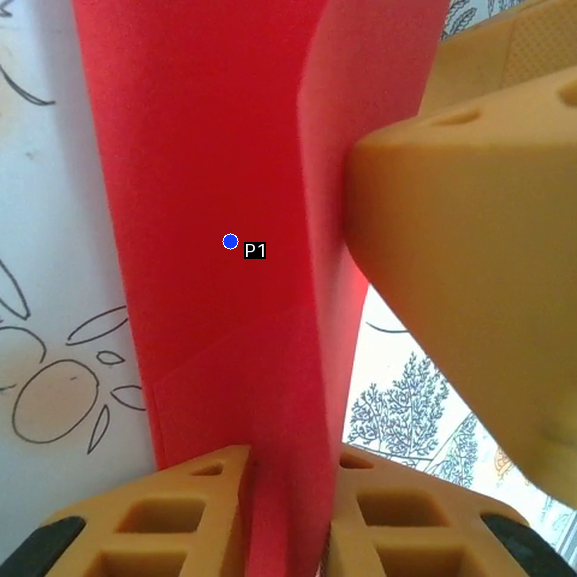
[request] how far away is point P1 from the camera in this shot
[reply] 7.1 centimeters
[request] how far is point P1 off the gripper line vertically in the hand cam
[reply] 4.7 centimeters up
